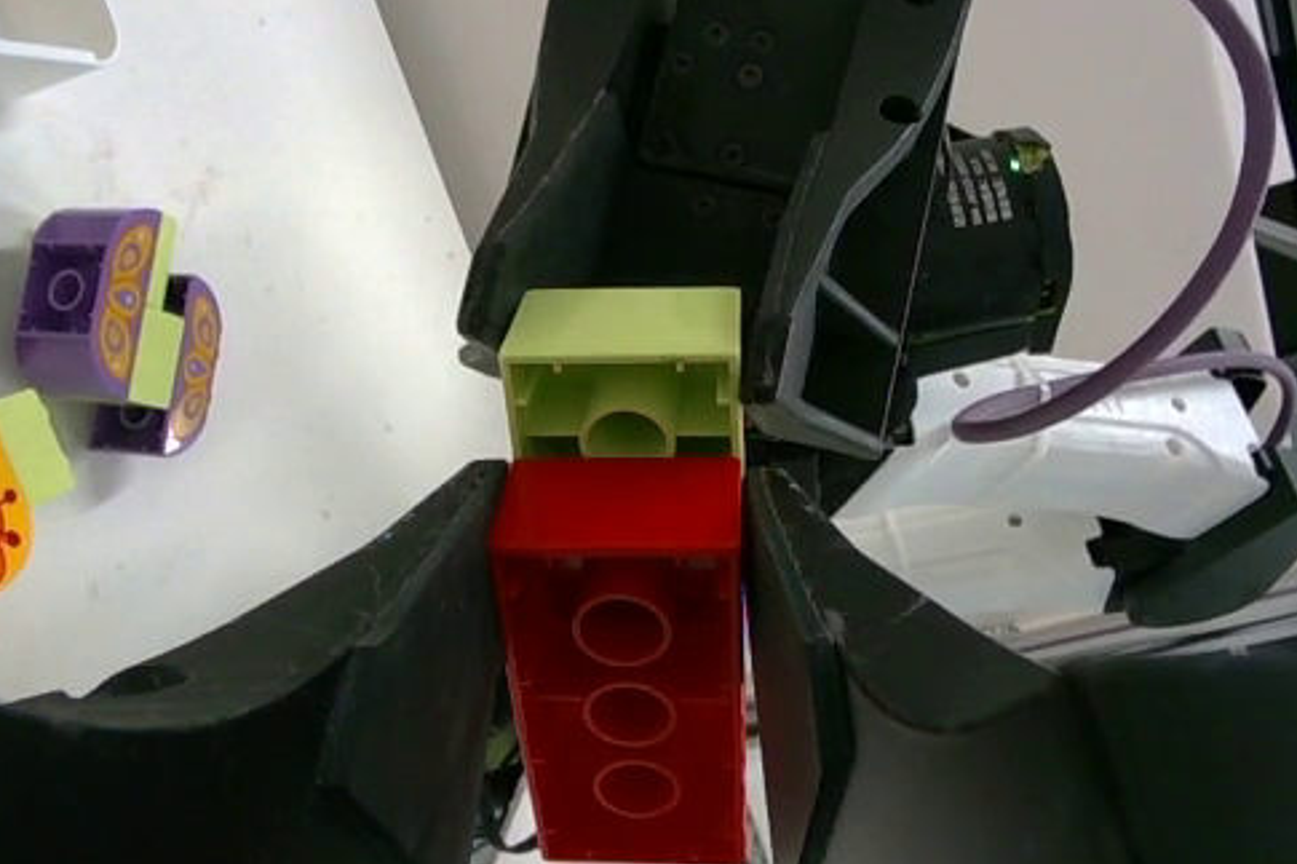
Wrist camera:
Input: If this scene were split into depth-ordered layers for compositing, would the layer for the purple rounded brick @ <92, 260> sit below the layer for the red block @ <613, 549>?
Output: yes
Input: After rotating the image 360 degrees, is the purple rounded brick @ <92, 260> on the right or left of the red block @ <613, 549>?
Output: left
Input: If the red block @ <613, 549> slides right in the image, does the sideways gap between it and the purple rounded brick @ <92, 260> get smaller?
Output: no
